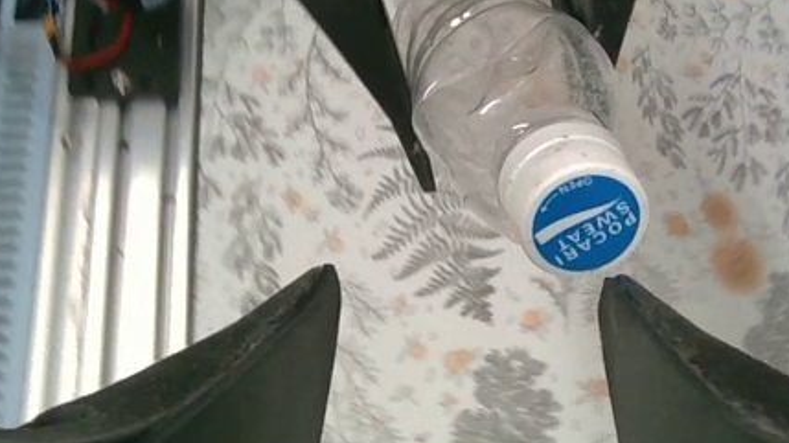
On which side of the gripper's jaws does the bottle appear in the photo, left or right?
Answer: right
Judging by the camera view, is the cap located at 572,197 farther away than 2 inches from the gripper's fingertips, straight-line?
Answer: no
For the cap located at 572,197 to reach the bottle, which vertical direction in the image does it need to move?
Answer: up
